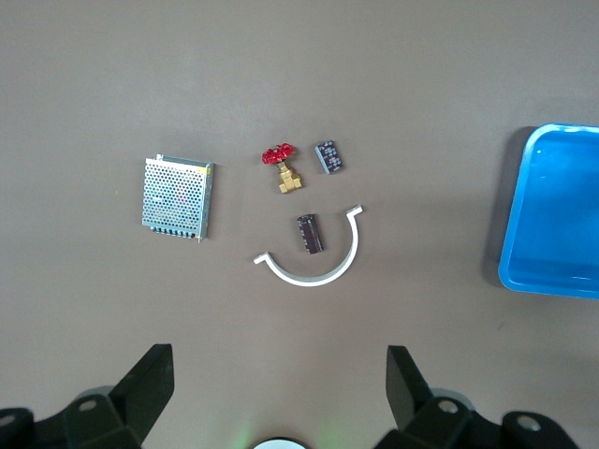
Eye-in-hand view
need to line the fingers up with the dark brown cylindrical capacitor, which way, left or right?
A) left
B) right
B)
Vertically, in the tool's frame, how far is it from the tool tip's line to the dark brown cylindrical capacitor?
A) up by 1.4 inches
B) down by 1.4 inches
A)
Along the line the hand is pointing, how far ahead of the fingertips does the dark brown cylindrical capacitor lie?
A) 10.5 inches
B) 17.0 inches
B)
